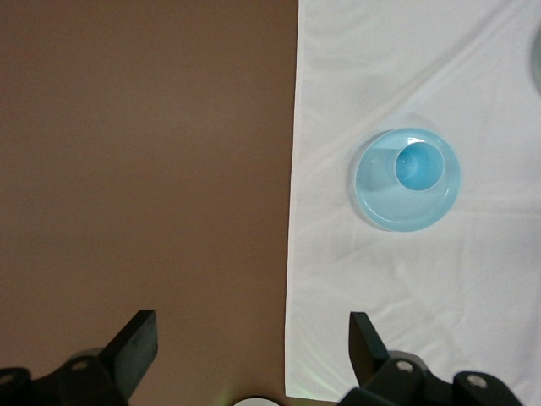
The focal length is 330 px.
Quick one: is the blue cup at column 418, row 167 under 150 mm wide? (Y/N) Y
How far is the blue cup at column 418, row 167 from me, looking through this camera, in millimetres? 579 mm
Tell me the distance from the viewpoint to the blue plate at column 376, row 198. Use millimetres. 598 mm
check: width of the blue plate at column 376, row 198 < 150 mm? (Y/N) N
